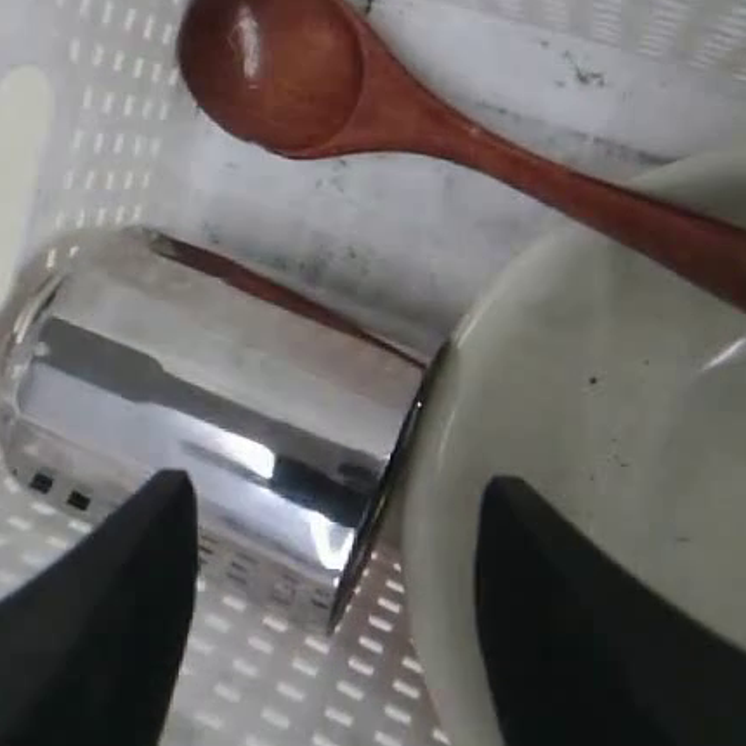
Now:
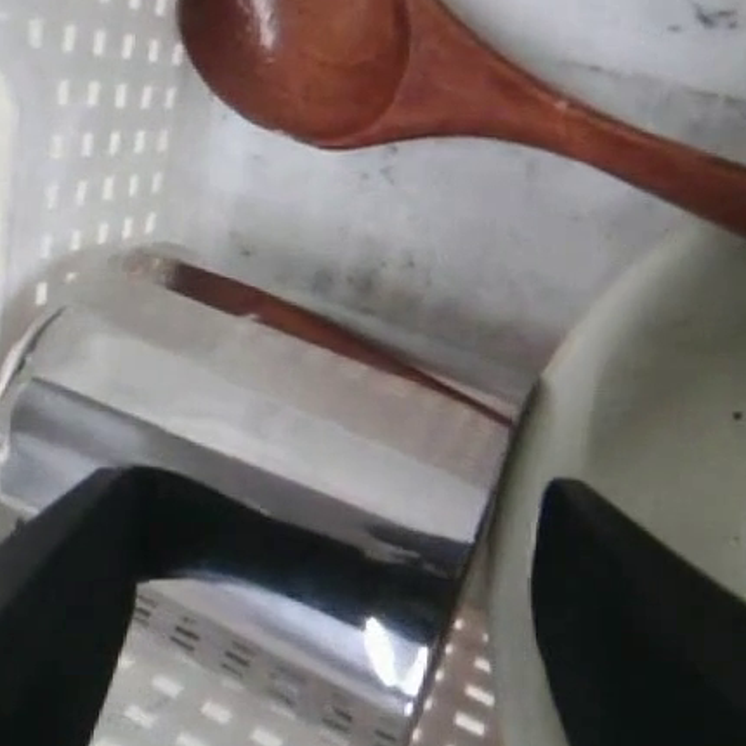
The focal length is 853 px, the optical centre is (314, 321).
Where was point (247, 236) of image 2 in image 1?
[217, 228]
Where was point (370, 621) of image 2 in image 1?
[312, 516]
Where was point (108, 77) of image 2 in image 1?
[121, 90]
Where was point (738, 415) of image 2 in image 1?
[593, 380]
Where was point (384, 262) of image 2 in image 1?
[330, 253]
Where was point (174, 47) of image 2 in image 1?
[171, 72]
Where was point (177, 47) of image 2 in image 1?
[174, 72]
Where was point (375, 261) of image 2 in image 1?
[323, 252]
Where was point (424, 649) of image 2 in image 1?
[351, 534]
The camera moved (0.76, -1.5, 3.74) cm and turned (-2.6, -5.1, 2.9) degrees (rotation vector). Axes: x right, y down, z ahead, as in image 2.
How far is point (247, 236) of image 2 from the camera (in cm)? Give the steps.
In image 1: (217, 228)
Lens distortion: small
Corrected for the turn = (217, 228) rotated by (2.6, 5.1, -2.9) degrees = (287, 192)
Disparity in y = 192 - 236 = -44 px
Pixels from centre = 192 - 321 = -129 px
Depth = (focal length · move down - pixels from centre · move ahead) / disparity = (853 · (-1.5) - (-129) · 3.74) / (-44) = (-1279.5 - (-482.46)) / (-44) = -797.04 / (-44) = 18.1 cm
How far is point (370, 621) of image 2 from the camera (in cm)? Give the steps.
In image 1: (312, 516)
Lens distortion: small
Corrected for the turn = (312, 516) rotated by (2.6, 5.1, -2.9) degrees = (397, 474)
Disparity in y = 474 - 621 = -147 px
Pixels from centre = 474 - 321 = 153 px
Depth = (focal length · move down - pixels from centre · move ahead) / disparity = (853 · (-1.5) - 153 · 3.74) / (-147) = (-1279.5 - 572.22) / (-147) = -1851.72 / (-147) = 12.6 cm
